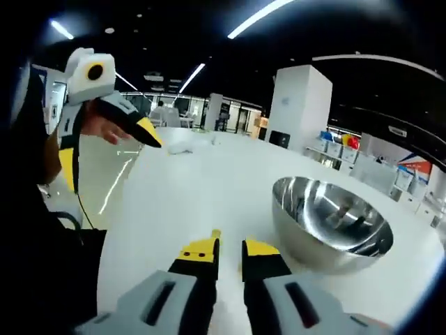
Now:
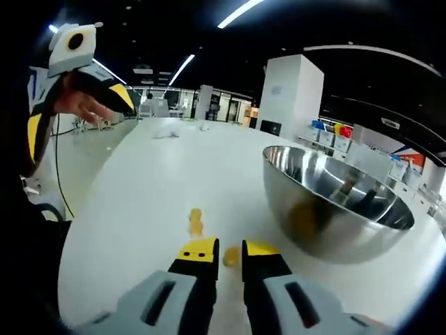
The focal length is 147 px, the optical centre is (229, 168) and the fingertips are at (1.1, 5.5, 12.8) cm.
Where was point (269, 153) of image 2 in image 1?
[278, 187]
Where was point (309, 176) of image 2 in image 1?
[310, 203]
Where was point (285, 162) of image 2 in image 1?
[290, 194]
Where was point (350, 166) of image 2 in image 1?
[349, 190]
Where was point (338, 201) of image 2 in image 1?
[333, 224]
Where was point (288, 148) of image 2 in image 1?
[294, 179]
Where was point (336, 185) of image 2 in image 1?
[332, 211]
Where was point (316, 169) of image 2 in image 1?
[316, 196]
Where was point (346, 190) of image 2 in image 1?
[341, 214]
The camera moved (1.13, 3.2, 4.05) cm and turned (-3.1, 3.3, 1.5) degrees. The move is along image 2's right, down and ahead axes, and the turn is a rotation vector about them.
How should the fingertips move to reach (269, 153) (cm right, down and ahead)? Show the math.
Match in image 1: (278, 187)
Lens distortion: small
With the camera's turn undone = (278, 187) rotated by (3.1, -3.3, -1.5) degrees = (269, 178)
Parallax in y = 178 - 153 = 25 px
Pixels from centre = 178 - 168 = 10 px
Depth = (focal length * move down - pixels from centre * move ahead) / parallax = (147 * 3.2 - 10 * 4.05) / 25 = (470.4 - 40.5) / 25 = 429.9 / 25 = 17.2 cm
Right of the camera = (x - centre x) * depth / focal length = (269 - 229) * 17.2 / 147 = 4.7 cm
Down from the camera = (y - centre y) * depth / focal length = (153 - 168) * 17.2 / 147 = -1.8 cm
Offset = (right, down, depth) - fingertips = (4.7, -1.8, 17.2) - (1.1, 5.5, 12.8) = (3.6, -7.3, 4.4) cm
Is that point where the fingertips would close? no
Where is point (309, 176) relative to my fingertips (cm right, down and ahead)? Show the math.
Match in image 1: (310, 203)
Lens distortion: too large to triangulate
Depth ≈ 19.4 cm
Right of the camera ≈ 11.6 cm
Down from the camera ≈ 1.3 cm
Offset = (right, down, depth) - fingertips = (11.6, 1.3, 19.4) - (1.1, 5.5, 12.8) = (10.5, -4.2, 6.6) cm
Is that point where the fingertips would close? no
